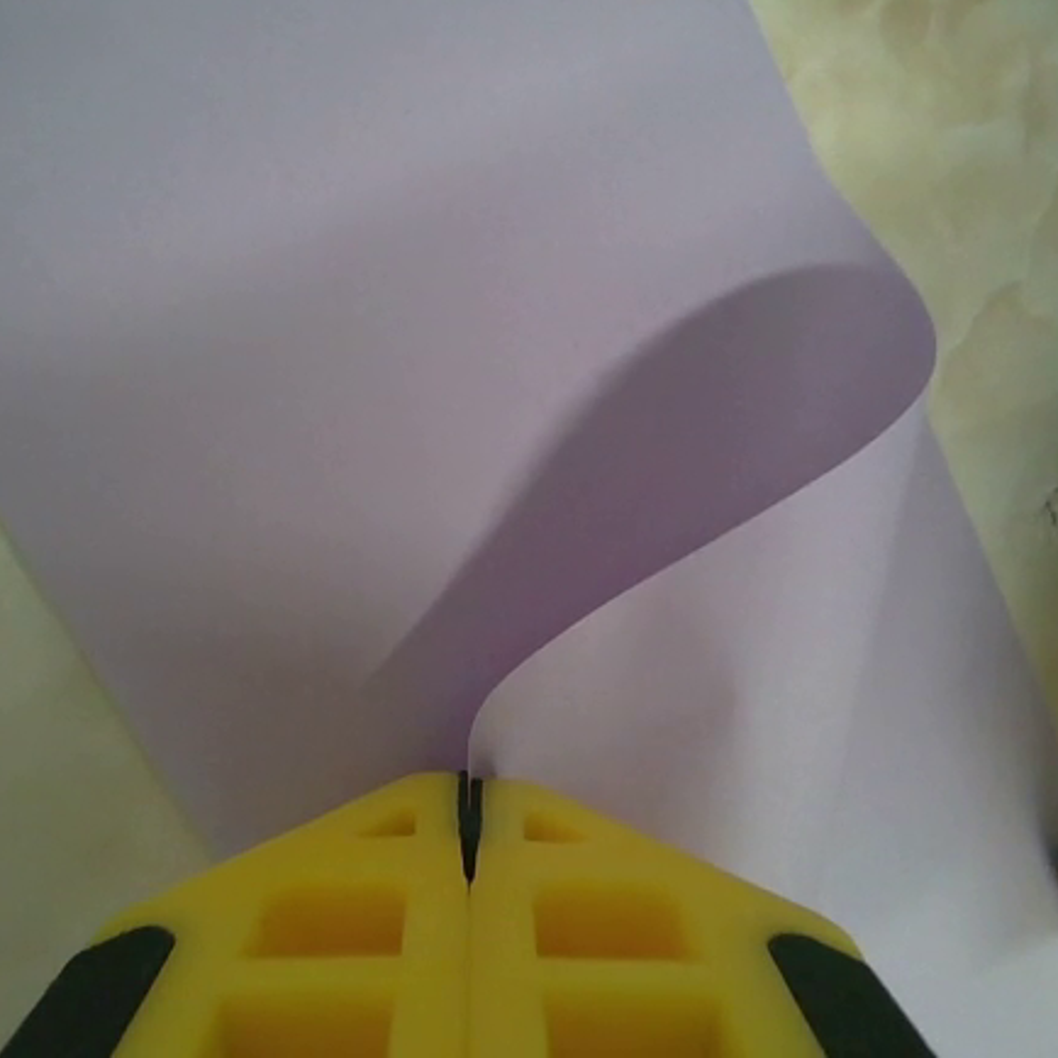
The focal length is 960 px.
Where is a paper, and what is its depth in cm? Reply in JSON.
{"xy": [303, 240], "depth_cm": 9.5}
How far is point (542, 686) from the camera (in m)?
0.104
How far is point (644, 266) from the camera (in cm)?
10.8
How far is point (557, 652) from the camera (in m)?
0.105
